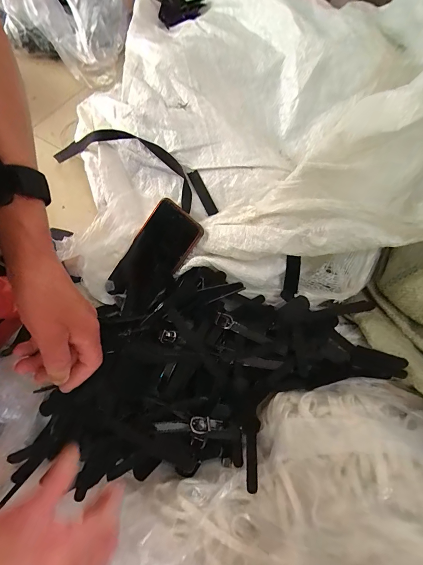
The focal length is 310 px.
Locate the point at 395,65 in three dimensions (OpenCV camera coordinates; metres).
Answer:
(0.251, -0.296, 0.425)

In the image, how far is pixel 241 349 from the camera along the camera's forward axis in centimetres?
34.1

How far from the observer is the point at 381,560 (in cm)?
23.5

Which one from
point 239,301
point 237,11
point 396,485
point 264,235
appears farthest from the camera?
point 237,11

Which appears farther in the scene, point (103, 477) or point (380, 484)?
point (103, 477)

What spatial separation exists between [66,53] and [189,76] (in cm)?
43.3

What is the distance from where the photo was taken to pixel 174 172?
1.394ft

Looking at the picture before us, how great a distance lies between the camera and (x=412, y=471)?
259 millimetres

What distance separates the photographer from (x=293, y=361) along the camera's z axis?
352 mm

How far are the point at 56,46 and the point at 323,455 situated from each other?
91.7 centimetres

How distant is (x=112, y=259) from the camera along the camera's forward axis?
0.431m

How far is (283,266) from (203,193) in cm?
14.6

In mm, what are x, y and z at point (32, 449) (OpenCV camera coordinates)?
(-200, 187, 344)

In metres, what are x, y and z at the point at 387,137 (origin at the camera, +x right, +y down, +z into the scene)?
(0.169, -0.139, 0.298)

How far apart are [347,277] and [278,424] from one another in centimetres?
19.7

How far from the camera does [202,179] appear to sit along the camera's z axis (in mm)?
418

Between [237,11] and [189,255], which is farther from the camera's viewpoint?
[237,11]

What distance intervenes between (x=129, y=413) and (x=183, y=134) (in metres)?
0.350

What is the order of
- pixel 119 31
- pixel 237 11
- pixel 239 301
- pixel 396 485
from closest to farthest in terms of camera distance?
pixel 396 485 → pixel 239 301 → pixel 237 11 → pixel 119 31

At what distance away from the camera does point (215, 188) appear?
1.345 feet

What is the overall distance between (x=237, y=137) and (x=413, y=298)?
29.3 cm

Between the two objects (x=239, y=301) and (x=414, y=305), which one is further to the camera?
(x=239, y=301)

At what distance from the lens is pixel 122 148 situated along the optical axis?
1.409 ft
